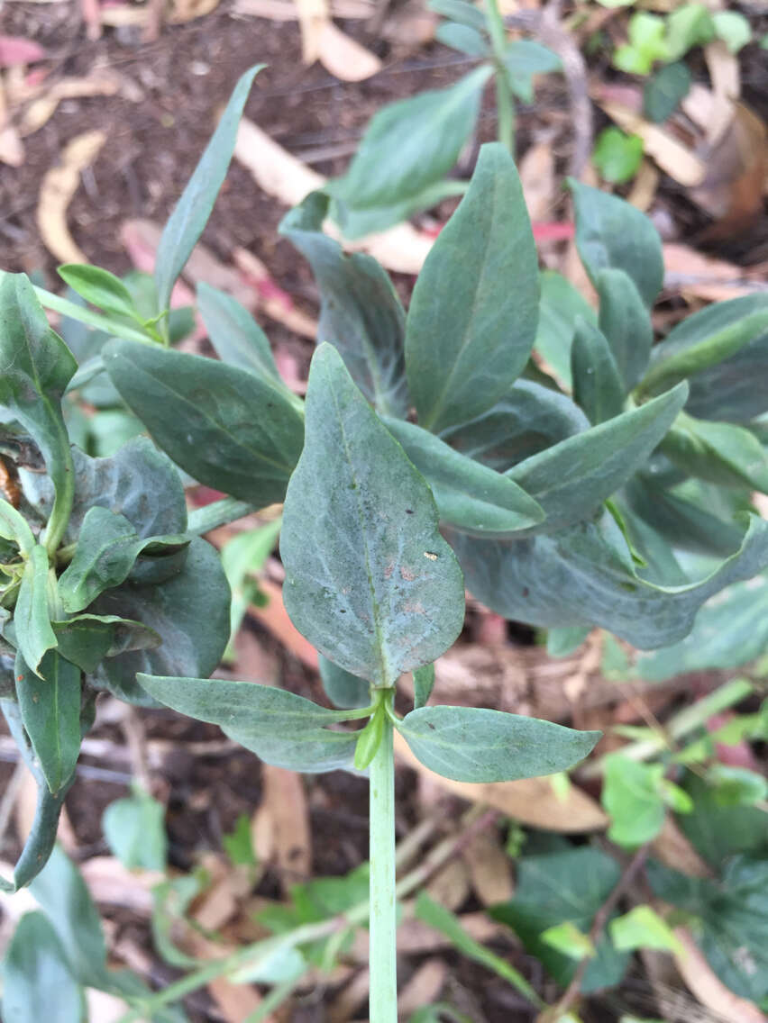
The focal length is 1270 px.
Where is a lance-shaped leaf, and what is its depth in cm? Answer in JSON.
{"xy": [363, 541], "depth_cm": 26.2}
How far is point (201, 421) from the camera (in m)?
0.302
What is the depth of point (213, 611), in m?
0.286
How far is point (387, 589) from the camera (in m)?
0.268
